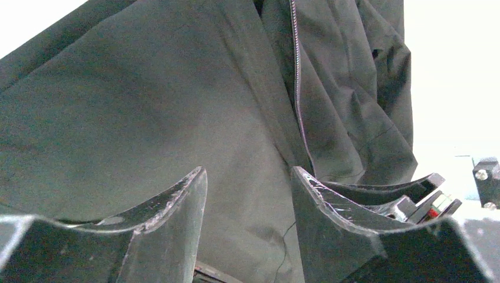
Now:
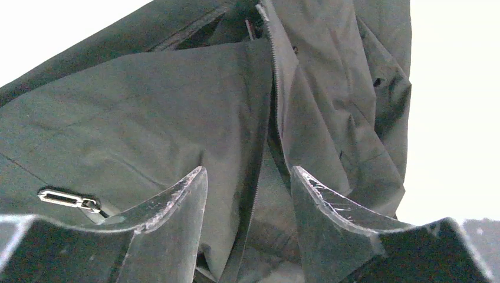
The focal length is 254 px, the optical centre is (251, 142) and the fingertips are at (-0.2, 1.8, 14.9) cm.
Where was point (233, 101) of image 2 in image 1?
[241, 86]
